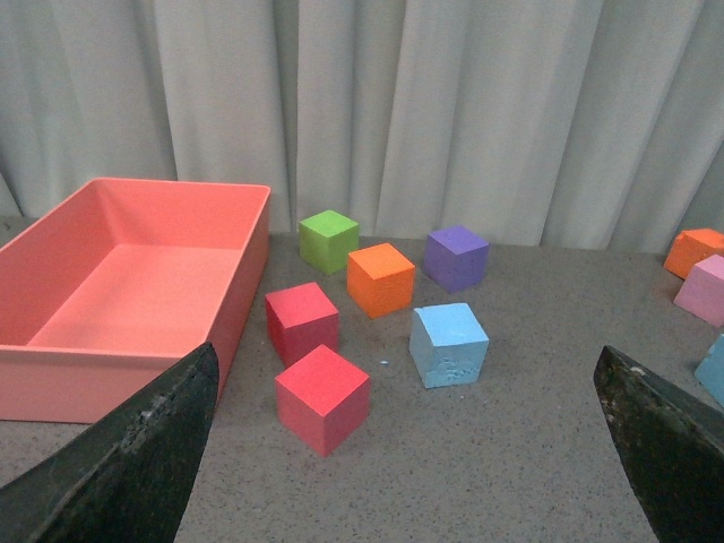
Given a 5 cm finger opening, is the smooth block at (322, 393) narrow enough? no
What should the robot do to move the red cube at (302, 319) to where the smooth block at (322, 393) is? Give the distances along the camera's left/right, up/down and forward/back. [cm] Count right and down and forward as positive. (3, 5, -8)
